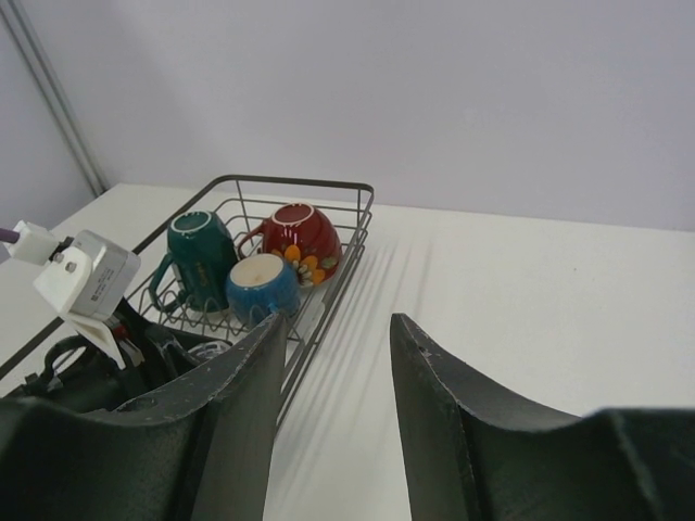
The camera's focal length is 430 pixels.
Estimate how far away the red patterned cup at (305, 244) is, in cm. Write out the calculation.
Physical size ~ 11.3 cm
Edge pixels: (261, 224), (340, 260)
Apparent size = sqrt((340 - 261)**2 + (260 - 224)**2) = 87 px
Distance from the camera = focal length * physical size / apparent size = 430 * 11.3 / 87 = 55.9 cm
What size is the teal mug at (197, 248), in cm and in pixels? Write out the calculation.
Physical size ~ 11.9 cm
Edge pixels: (186, 303), (206, 211)
Apparent size = sqrt((206 - 186)**2 + (303 - 211)**2) = 94 px
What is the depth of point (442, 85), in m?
0.590
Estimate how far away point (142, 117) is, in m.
0.788
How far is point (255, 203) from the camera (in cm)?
78.7
